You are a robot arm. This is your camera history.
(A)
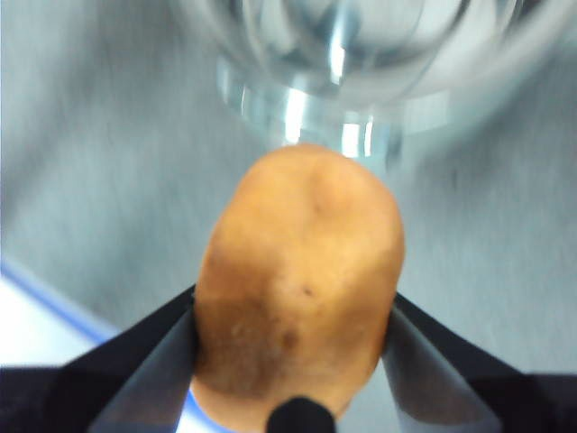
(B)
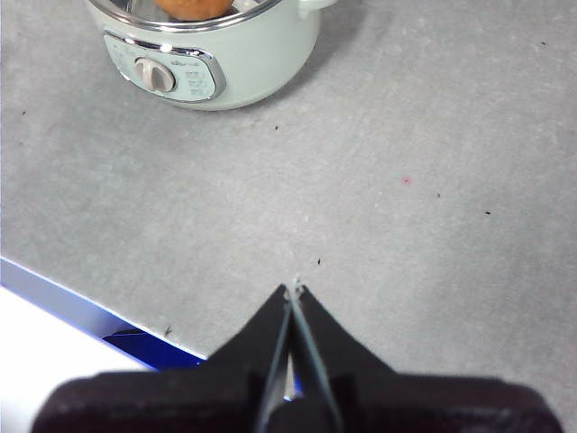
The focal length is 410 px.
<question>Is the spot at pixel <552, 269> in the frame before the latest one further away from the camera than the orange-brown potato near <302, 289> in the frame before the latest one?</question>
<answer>Yes.</answer>
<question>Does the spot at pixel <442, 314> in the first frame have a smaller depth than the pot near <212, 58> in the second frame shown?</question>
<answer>Yes.</answer>
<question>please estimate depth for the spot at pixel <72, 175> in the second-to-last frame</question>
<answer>15.1 inches.</answer>
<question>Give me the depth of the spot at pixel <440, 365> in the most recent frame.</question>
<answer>15.0 inches.</answer>
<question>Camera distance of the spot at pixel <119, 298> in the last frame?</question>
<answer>16.1 inches.</answer>
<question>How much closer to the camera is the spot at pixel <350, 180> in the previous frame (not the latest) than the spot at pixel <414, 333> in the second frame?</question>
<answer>11.3 inches.</answer>
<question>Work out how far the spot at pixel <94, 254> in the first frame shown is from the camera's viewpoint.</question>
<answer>14.9 inches.</answer>
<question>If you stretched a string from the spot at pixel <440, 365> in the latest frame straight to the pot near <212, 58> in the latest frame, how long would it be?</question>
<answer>14.0 inches.</answer>
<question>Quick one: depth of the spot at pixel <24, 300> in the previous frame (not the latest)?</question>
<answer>15.5 inches.</answer>
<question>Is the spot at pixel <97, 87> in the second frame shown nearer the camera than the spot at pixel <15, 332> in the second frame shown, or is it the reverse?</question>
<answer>The spot at pixel <15, 332> in the second frame shown.</answer>
